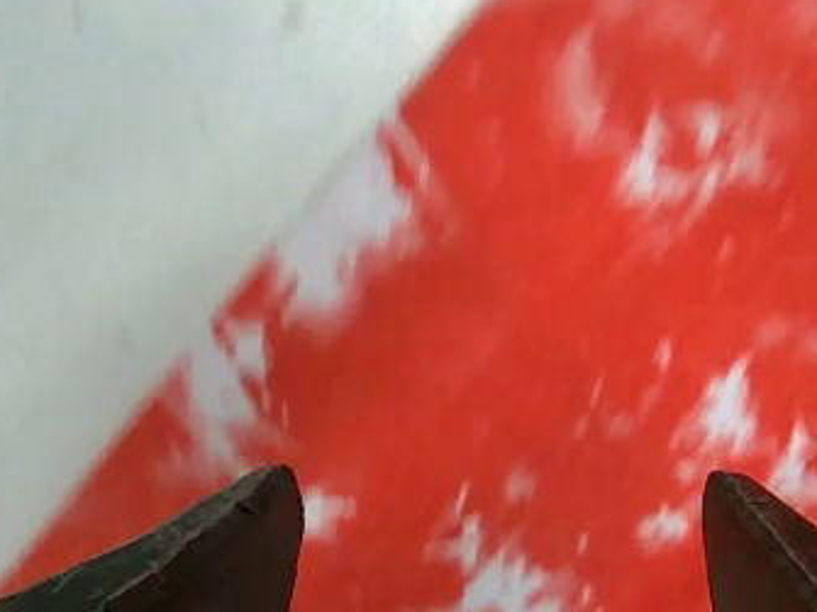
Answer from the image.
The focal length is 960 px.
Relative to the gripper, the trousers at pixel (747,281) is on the right.
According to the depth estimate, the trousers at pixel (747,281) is 25 cm from the camera.
